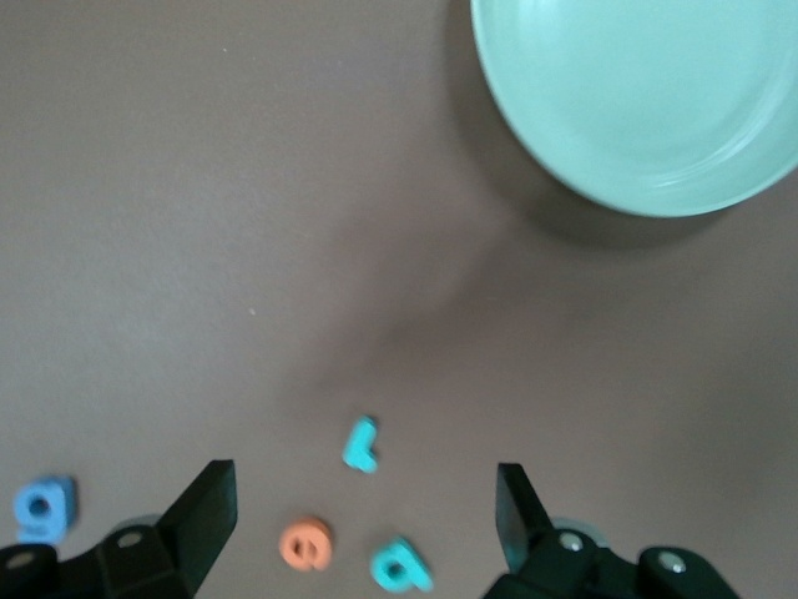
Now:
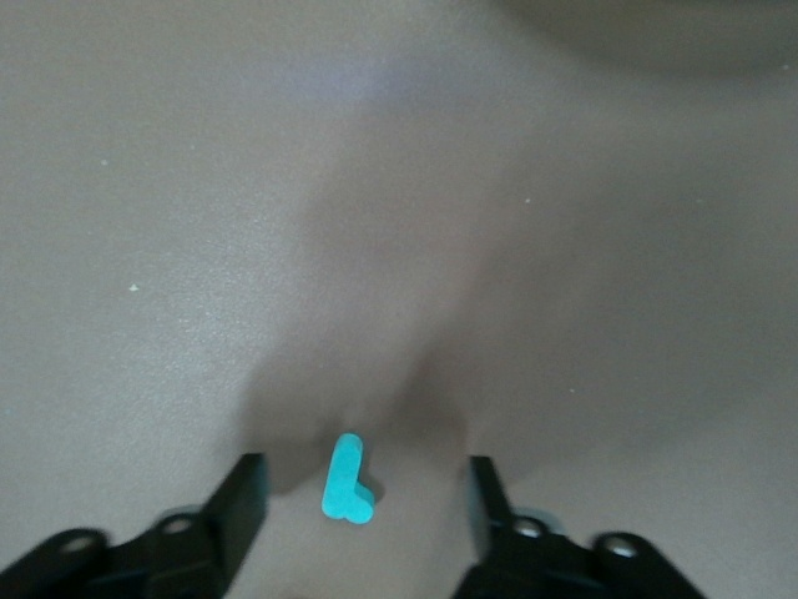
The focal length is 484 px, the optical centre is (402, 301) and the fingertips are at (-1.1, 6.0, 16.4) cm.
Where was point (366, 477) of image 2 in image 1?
[375, 446]
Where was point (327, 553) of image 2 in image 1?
[344, 487]
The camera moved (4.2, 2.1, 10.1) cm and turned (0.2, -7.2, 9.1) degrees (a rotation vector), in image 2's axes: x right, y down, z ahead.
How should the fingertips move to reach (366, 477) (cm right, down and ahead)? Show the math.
Match in image 1: (375, 446)
Lens distortion: small
Corrected for the turn = (375, 446) rotated by (-0.2, 7.2, -9.1) degrees = (459, 446)
Parallax in x = 459 - 366 = 93 px
Pixels from centre = 459 - 402 = 57 px
Depth = (focal length × move right - pixels from centre × move ahead) / parallax = (484 × 4.2 - 57 × 10.1) / 93 = (2032.8 - 575.7) / 93 = 1457.1 / 93 = 15.7 cm
Right of the camera = (x - centre x) × depth / focal length = (366 - 402) × 15.7 / 484 = -1.2 cm
Down from the camera = (y - centre y) × depth / focal length = (477 - 301) × 15.7 / 484 = 5.7 cm
Offset = (right, down, depth) - fingertips = (-1.2, 5.7, 15.7) - (-1.1, 6.0, 16.4) = (-0.1, -0.3, -0.7) cm
Between the fingers? yes
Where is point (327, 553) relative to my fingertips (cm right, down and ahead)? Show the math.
Match in image 1: (344, 487)
Lens distortion: small
Corrected for the turn = (344, 487) rotated by (-0.2, 7.2, -9.1) degrees = (435, 490)
Parallax in x = 435 - 327 = 108 px
Pixels from centre = 435 - 402 = 33 px
Depth = (focal length × move right - pixels from centre × move ahead) / parallax = (484 × 4.2 - 33 × 10.1) / 108 = (2032.8 - 333.3) / 108 = 1699.5 / 108 = 15.7 cm
Right of the camera = (x - centre x) × depth / focal length = (327 - 402) × 15.7 / 484 = -2.4 cm
Down from the camera = (y - centre y) × depth / focal length = (553 - 301) × 15.7 / 484 = 8.2 cm
Offset = (right, down, depth) - fingertips = (-2.4, 8.2, 15.7) - (-1.1, 6.0, 16.4) = (-1.3, 2.2, -0.7) cm
Between the fingers? no
